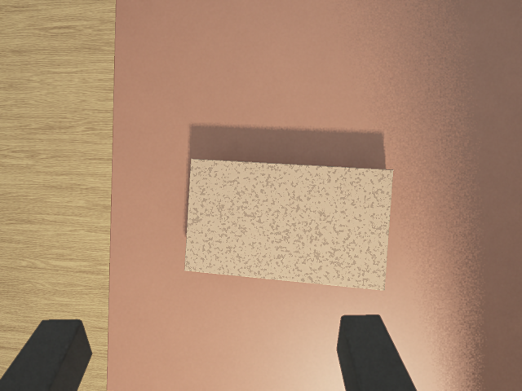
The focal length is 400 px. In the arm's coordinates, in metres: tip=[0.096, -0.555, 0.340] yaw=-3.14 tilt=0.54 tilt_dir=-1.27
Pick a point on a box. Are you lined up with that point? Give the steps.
Box: pixel (289, 222)
Where the gripper would land: (295, 226)
Gap right in the picture ≈ -0.006 m
Gap up in the picture ≈ 0.004 m
Picture right, in the arm's axes = (cos(yaw), sin(yaw)) = (cos(-3.14), sin(-3.14)) = (-1.000, -0.002)
Picture up, in the arm's axes = (-sin(yaw), cos(yaw)) = (0.002, -1.000)
Move = gap right · picture right + gap up · picture up = -0.006 · (-1.000, -0.002) + 0.004 · (0.002, -1.000) = (0.006, -0.004) m
Goal = tip + move = (0.096, -0.555) + (0.006, -0.004) = (0.102, -0.559) m
Distance to move = √(0.006² + (-0.004)²) = 0.007 m
Lined up (within 0.02 m)? 0.007 < 0.02, so yes
